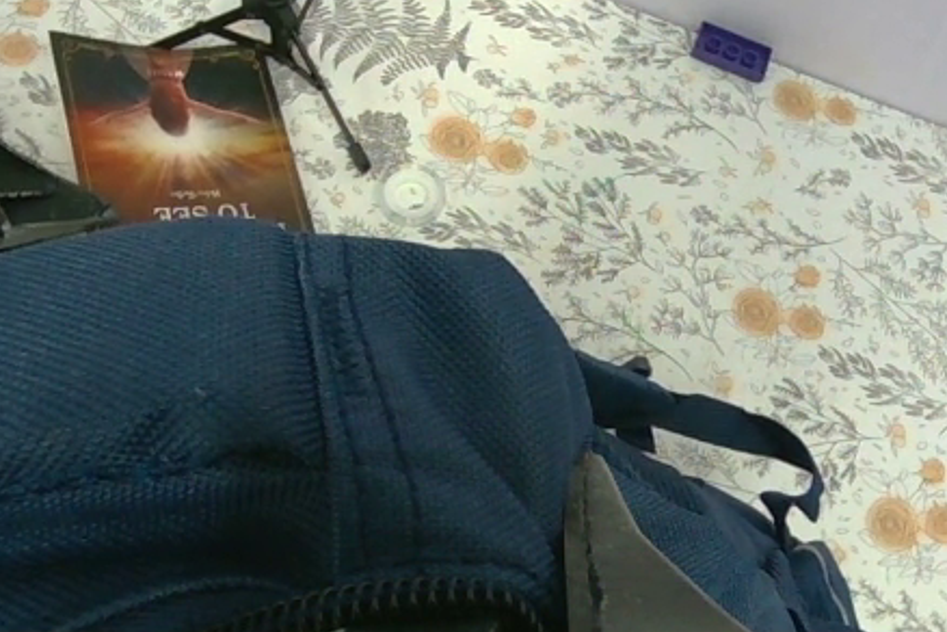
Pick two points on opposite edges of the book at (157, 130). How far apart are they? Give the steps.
Real size ≈ 14.9 cm
Opposite edges: (68, 125), (289, 138)
Apparent size = √((289 - 68)² + (138 - 125)²) = 221 px
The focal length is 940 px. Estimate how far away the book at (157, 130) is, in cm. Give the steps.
Distance = focal length × real size / apparent size = 940 × 14.9 / 221 = 63.4 cm
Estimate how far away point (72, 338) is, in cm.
11.2
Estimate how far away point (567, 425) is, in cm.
13.8
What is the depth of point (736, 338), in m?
0.700
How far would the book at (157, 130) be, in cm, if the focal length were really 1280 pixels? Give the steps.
Distance = focal length × real size / apparent size = 1280 × 14.9 / 221 = 86.3 cm
